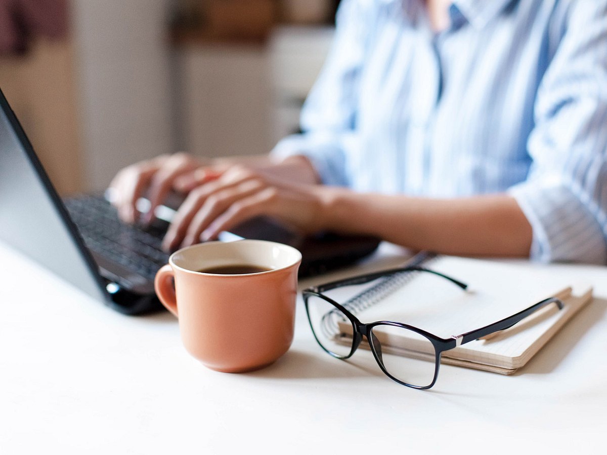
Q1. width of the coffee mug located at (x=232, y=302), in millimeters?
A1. 87 millimeters, roughly.

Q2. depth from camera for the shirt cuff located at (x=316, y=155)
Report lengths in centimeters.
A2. Approximately 119.2 centimeters.

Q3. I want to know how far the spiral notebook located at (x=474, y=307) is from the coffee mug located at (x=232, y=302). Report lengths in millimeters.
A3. roughly 191 millimeters

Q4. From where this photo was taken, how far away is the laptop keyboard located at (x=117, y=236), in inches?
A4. Its depth is about 35.8 inches.

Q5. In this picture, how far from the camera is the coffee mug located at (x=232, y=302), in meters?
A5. I'd estimate 0.627 meters.

